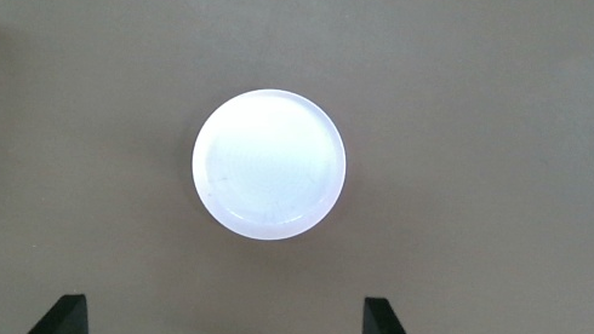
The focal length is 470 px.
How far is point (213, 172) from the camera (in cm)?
57.9
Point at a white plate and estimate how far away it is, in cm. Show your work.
Location: (267, 163)
Endpoints: (193, 164), (344, 164)
Span in the image = 344 - 193 = 151 px
Actual span ≈ 18.4 cm
Depth = focal length × actual span / span in the image = 470 × 18.4 / 151 = 57.3 cm
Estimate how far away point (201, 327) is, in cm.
61.2
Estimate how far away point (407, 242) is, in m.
0.594
